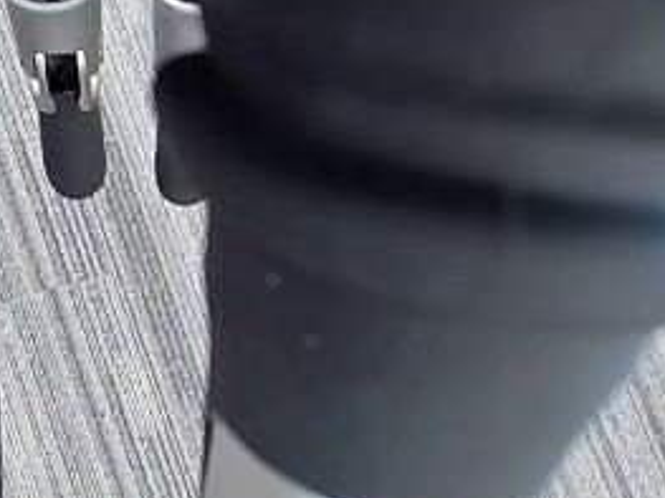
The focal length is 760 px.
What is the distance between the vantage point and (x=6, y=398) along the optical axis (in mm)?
544

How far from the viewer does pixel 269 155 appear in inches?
1.87

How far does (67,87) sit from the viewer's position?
0.151 m

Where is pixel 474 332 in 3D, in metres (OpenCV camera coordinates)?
(0.008, 0.005, 0.049)

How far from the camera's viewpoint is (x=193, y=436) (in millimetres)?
615

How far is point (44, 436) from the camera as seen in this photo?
55.2 cm

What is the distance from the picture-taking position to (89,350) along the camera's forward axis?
1.930ft

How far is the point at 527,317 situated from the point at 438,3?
0.062ft

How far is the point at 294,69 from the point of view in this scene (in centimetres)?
4.6

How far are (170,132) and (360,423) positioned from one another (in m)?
0.024

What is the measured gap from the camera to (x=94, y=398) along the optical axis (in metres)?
0.581

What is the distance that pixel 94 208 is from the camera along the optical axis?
0.620 m

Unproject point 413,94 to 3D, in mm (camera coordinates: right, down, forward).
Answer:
(4, -8, 45)

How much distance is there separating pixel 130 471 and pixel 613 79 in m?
0.592

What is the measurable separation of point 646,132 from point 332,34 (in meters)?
0.018

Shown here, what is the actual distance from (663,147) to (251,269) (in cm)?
2.4

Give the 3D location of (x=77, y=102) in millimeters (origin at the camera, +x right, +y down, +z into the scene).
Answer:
(-53, -31, 158)
